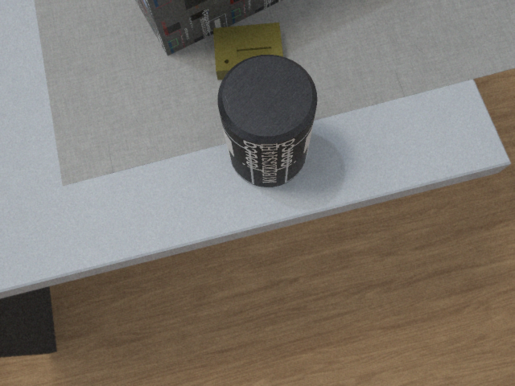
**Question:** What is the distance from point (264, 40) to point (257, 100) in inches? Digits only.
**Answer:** 5.9

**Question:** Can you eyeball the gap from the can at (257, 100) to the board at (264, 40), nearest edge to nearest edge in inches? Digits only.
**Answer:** 1.8

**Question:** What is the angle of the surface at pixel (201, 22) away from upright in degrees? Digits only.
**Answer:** 0

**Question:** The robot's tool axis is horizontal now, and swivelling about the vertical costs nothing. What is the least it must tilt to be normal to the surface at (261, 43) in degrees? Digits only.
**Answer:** 89

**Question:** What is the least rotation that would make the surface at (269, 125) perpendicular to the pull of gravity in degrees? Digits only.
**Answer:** 0

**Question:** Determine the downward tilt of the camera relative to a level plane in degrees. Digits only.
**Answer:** 73

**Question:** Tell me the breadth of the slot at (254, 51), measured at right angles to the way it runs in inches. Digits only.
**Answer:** 0.3

